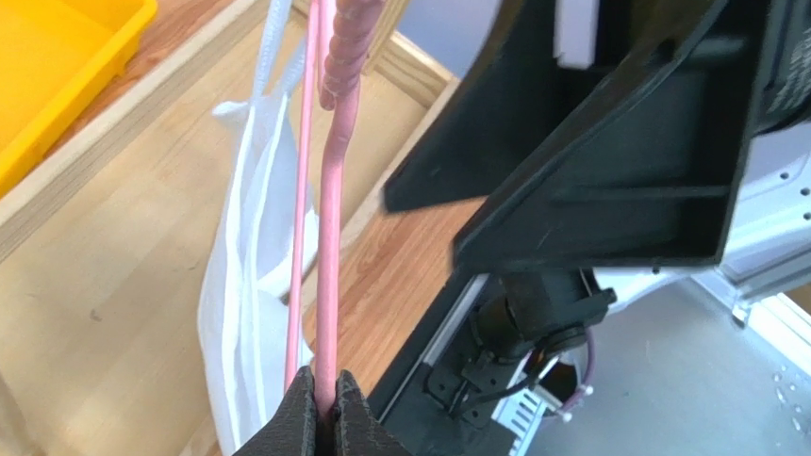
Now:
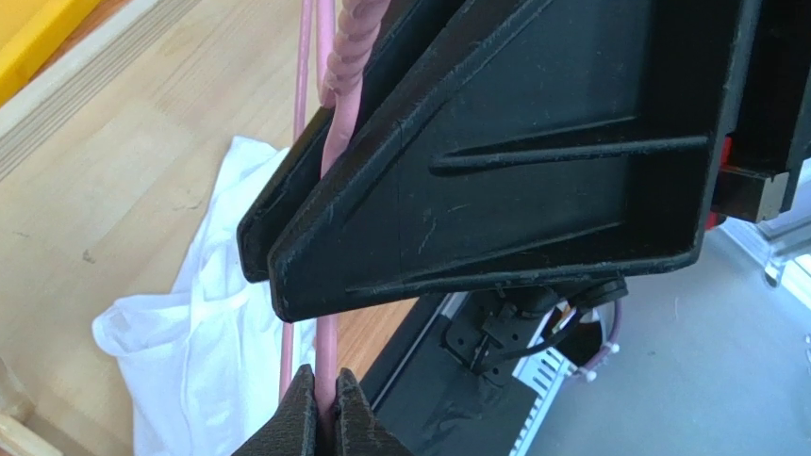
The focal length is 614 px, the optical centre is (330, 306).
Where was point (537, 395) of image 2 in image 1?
[515, 436]
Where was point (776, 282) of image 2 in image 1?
[744, 323]
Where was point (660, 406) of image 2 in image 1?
[635, 445]
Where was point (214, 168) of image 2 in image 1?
[211, 231]
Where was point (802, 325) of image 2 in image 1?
[770, 364]
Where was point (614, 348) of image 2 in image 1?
[588, 390]
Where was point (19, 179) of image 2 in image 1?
[33, 246]
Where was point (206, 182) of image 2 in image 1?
[203, 244]
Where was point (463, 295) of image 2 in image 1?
[444, 343]
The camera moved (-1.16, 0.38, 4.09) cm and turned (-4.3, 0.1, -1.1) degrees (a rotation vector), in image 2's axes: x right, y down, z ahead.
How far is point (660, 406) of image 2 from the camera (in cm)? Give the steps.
Match in image 1: (635, 445)
Lens distortion: small
Without the rotation = (635, 445) rotated by (4.3, -0.1, 1.1) degrees = (627, 403)
Shift in x = 627 − 660 = -33 px
Pixels from centre = 627 − 330 = 297 px
Depth = (focal length × move right − pixels from centre × move ahead) ÷ shift = (614 × (-1.16) − 297 × 4.09) ÷ (-33) = (-712.24 − 1214.73) ÷ (-33) = -1926.97 ÷ (-33) = 58.4 cm
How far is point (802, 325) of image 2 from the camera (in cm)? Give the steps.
Match in image 1: (770, 364)
Lens distortion: small
Without the rotation = (770, 364) rotated by (4.3, -0.1, 1.1) degrees = (766, 326)
Shift in x = 766 − 802 = -36 px
Pixels from centre = 766 − 330 = 436 px
Depth = (focal length × move right − pixels from centre × move ahead) ÷ shift = (614 × (-1.16) − 436 × 4.09) ÷ (-36) = (-712.24 − 1783.24) ÷ (-36) = -2495.48 ÷ (-36) = 69.3 cm
